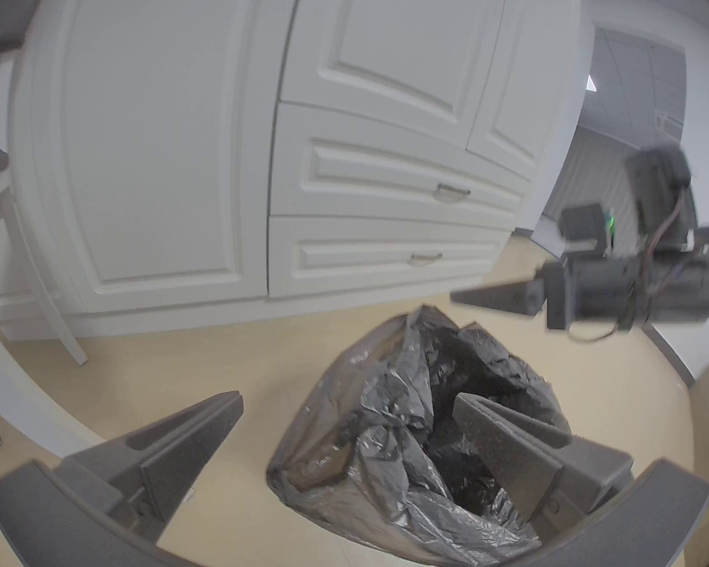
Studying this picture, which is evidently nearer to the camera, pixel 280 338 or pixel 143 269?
pixel 143 269

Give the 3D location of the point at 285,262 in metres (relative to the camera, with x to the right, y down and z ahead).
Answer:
(-0.135, -0.041, 0.435)

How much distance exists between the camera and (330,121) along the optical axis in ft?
1.007

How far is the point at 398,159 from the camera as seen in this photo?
39.4 cm

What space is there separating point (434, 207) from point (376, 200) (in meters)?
0.159

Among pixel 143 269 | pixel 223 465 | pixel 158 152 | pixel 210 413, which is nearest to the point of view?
pixel 210 413

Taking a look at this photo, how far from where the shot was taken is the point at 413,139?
0.377 m

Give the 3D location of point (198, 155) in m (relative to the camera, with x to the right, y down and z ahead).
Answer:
(-0.223, -0.185, 0.259)

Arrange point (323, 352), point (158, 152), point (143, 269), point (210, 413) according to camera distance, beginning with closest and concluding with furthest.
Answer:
point (210, 413)
point (158, 152)
point (143, 269)
point (323, 352)

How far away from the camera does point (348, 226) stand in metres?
0.446

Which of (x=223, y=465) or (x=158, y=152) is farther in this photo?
(x=223, y=465)

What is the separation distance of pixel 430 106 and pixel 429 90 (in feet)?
0.096

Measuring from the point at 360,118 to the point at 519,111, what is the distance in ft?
1.500

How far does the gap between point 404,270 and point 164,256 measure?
0.541m

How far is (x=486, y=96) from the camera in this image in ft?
1.204

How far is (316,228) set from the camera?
0.418m

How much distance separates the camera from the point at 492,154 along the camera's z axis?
0.472 meters

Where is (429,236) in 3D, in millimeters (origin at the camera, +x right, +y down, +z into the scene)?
(189, -119, 556)

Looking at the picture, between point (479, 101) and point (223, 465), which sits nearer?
point (223, 465)

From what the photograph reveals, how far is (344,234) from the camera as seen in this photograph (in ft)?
1.488

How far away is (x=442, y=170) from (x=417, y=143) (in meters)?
0.095

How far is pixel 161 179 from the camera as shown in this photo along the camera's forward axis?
251 millimetres

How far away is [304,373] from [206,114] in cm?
46.9
